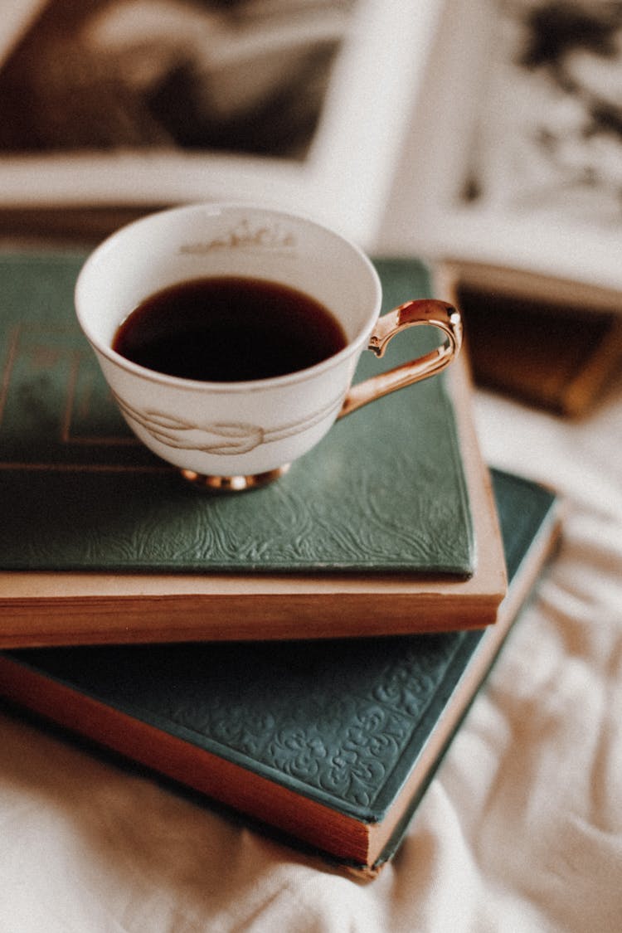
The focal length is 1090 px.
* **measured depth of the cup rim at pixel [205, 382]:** 29.3 centimetres
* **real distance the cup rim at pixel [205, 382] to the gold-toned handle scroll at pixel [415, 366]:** 6.6 centimetres
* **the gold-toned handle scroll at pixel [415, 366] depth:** 32.2 centimetres
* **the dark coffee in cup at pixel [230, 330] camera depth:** 33.7 centimetres
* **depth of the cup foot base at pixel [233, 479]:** 33.0 centimetres
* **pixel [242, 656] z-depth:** 32.6 centimetres
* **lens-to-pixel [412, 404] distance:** 36.4 centimetres
